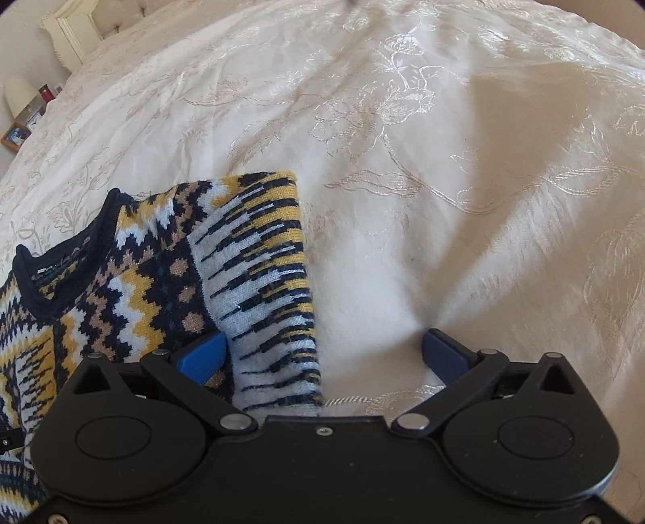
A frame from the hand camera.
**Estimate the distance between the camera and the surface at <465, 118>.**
About 6.8 inches from the camera.

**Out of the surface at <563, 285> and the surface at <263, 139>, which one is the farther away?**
The surface at <263, 139> is further away.

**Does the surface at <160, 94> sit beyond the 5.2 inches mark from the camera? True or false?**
true

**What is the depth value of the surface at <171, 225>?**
Estimated at 7.0 inches.

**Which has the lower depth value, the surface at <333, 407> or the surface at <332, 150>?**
Going with the surface at <333, 407>.

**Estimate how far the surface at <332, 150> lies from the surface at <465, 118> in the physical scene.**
3.8 inches

